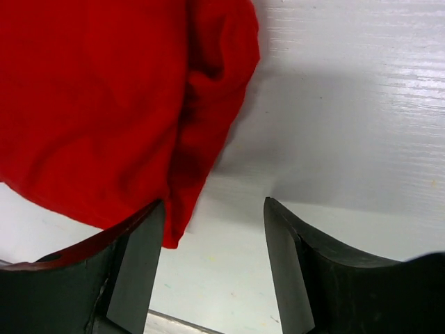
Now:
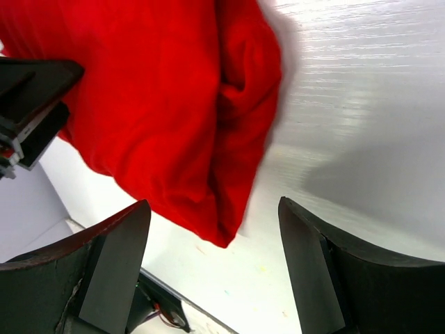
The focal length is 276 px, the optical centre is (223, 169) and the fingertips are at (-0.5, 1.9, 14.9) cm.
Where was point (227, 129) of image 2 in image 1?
[185, 122]
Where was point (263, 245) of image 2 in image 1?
[212, 239]
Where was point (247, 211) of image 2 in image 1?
[196, 209]
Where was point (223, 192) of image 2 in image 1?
[174, 192]
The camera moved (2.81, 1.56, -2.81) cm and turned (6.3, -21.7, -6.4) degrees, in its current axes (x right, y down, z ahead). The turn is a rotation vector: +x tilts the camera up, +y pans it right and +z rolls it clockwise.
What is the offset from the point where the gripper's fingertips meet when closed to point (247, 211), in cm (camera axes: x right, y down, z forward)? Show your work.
In image 1: (196, 209)
Lens distortion: small
Corrected for the turn = (196, 209) rotated by (-6.3, 21.7, 6.4) degrees = (297, 245)
Shift in x = 297 - 247 = 50 px
Pixels from centre = 297 - 223 = 74 px
Depth = (focal length × move right - pixels from centre × move ahead) / shift = (276 × 2.81 - 74 × (-2.81)) / 50 = (775.56 - (-207.94)) / 50 = 983.5 / 50 = 19.7 cm
Right of the camera = (x - centre x) × depth / focal length = (247 - 223) × 19.7 / 276 = 1.7 cm
Down from the camera = (y - centre y) × depth / focal length = (211 - 169) × 19.7 / 276 = 3.0 cm
From the fingertips = (right, down, depth) - fingertips = (1.7, 3.0, 19.7) - (-0.5, 1.9, 14.9) = (2.2, 1.1, 4.8) cm
Between the fingers? no
